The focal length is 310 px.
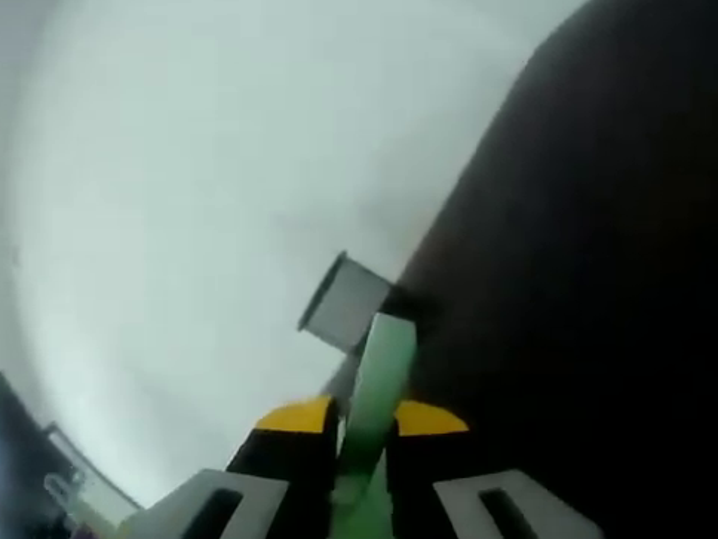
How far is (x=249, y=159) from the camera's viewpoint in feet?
1.716

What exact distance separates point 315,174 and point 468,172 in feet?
0.833

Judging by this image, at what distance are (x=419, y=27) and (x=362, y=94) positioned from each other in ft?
0.527

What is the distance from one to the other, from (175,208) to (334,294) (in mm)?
502

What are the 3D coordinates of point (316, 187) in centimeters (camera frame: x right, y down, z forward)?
(-7.3, -14.1, 52.6)

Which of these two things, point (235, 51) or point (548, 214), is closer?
point (548, 214)

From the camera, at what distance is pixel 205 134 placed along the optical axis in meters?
0.516

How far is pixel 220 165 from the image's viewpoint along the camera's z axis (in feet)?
1.751

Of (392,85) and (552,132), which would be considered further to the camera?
(392,85)

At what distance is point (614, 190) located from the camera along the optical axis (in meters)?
0.096

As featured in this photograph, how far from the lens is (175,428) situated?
33.22 inches

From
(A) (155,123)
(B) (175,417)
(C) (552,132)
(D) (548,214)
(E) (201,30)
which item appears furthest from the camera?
(B) (175,417)

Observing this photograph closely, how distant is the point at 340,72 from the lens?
0.452 meters

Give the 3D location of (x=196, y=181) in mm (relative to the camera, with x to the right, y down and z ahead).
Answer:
(-326, -173, 551)

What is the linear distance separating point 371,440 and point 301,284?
524 mm

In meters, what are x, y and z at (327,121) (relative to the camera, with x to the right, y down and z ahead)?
(-0.054, -0.249, 0.485)

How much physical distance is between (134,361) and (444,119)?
1045mm

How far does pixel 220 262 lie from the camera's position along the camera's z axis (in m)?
0.600

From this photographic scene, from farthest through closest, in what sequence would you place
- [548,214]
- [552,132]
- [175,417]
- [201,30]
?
[175,417], [201,30], [552,132], [548,214]

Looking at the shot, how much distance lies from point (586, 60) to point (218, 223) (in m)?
0.625

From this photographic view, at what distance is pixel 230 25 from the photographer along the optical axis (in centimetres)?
43.6

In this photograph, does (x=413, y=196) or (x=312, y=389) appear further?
(x=312, y=389)

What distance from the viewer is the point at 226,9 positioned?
42.2 centimetres
